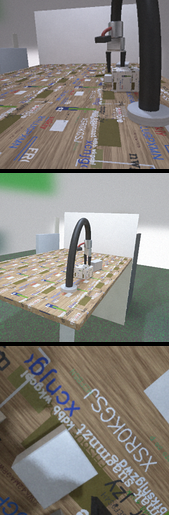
the point at (15,485) to the block seen at (53,467) dist (inches):
2.0
depth reading for the block seen at (53,467) (inches):
5.6
the point at (35,366) distance to camera (inches):
6.2
the point at (13,487) depth from viewpoint (inches):
6.7
camera depth of the point at (16,346) (inches):
6.0
the point at (15,485) depth value (inches):
6.7
the point at (3,469) distance from lens (inches):
6.5
